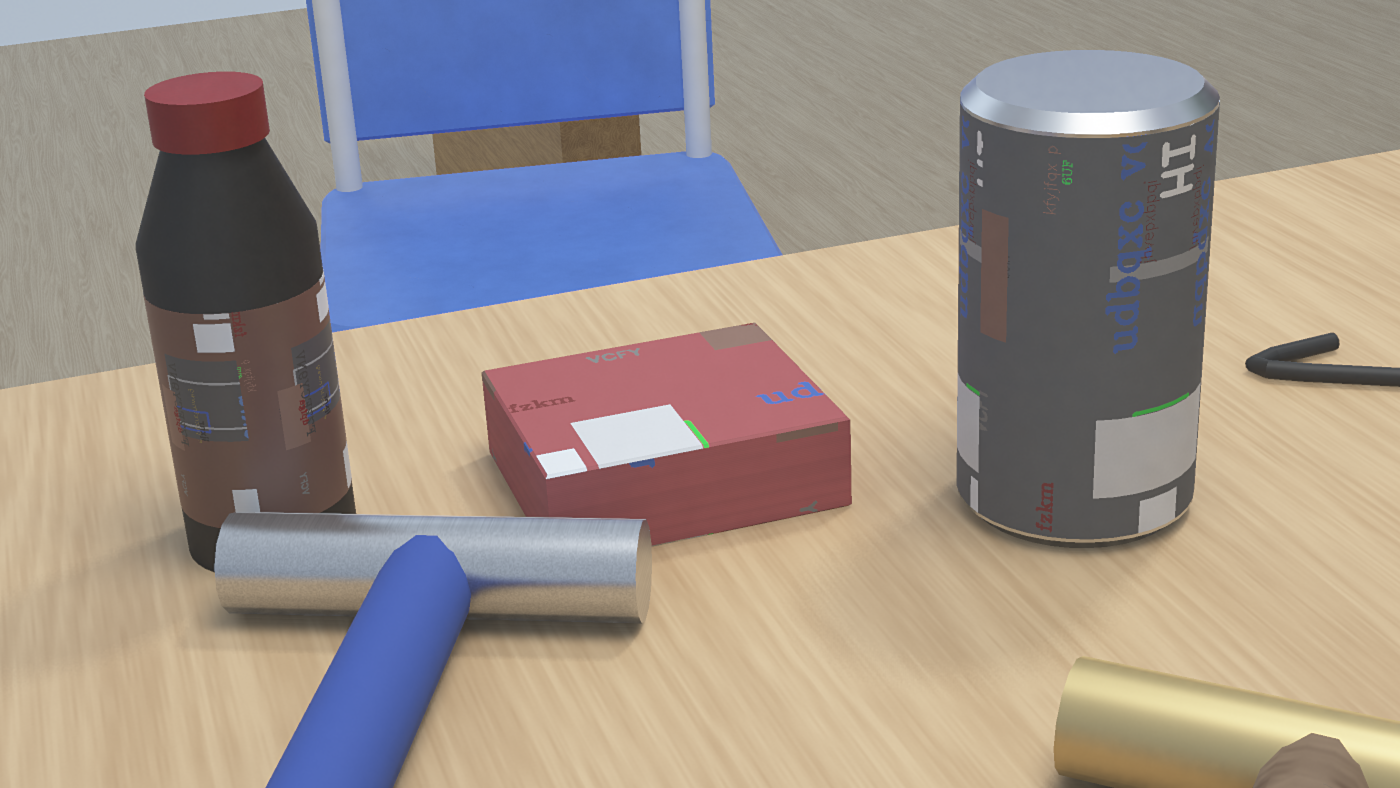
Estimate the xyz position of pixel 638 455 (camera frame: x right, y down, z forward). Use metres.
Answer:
(-0.017, 0.017, 0.537)

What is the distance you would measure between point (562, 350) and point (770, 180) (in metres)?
2.85

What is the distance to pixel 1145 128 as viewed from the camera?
48.5 centimetres

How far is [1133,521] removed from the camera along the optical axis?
1.742ft

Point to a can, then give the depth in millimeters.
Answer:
(1083, 292), 502 millimeters

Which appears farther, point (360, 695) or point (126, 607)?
point (126, 607)

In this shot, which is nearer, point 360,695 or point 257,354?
point 360,695

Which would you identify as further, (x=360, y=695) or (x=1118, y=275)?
(x=1118, y=275)

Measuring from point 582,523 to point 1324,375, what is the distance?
0.26 m

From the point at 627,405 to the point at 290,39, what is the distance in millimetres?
4166

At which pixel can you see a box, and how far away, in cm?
(670, 435), 54.8 cm

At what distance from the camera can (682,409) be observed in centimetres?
56.2

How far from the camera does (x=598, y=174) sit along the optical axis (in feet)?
6.98

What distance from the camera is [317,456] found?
0.54 meters

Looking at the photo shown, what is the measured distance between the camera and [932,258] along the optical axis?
0.74 metres

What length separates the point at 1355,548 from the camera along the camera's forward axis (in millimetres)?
530

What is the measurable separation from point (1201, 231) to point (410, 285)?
4.623ft

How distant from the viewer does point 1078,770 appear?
434 mm

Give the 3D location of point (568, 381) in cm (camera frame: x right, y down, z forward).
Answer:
(-3.9, -0.4, 58.3)
